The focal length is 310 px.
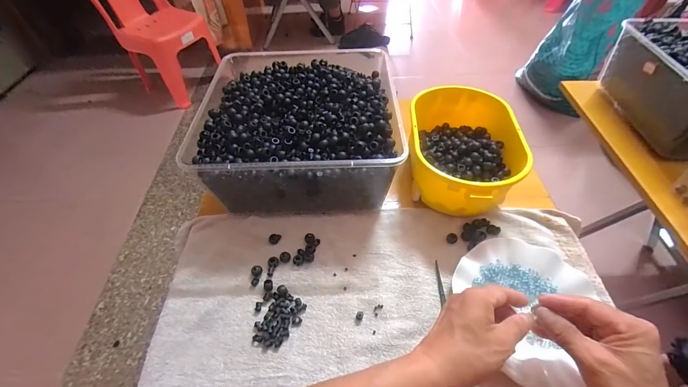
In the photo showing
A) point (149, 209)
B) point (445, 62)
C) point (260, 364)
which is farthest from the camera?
point (445, 62)

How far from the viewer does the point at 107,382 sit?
2.604ft

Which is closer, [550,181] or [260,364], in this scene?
[260,364]

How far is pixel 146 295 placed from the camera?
948 mm

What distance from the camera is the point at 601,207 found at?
4.335ft

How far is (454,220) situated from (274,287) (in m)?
0.292

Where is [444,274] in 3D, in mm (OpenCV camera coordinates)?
(143, 116, 441)

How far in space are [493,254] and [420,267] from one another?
106mm

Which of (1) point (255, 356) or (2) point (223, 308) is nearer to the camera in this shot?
(1) point (255, 356)

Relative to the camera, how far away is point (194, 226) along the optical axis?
495 millimetres

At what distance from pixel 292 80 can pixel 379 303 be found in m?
0.398

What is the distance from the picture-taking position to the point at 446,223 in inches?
19.30

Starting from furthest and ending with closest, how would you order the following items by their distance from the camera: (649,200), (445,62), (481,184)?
(445,62) > (649,200) > (481,184)

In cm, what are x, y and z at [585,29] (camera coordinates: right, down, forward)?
(89.8, -61.0, 115.3)

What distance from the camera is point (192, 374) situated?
0.369 meters

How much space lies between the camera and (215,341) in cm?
39.1

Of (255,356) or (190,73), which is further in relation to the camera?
(190,73)

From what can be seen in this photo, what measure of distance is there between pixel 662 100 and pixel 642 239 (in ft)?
2.212

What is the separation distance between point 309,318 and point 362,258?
0.370 ft

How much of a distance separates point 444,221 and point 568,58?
1.224m

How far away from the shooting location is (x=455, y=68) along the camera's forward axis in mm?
1938

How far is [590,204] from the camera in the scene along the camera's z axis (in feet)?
4.467

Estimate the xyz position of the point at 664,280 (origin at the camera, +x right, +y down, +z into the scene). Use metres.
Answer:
(0.993, 0.270, 0.960)
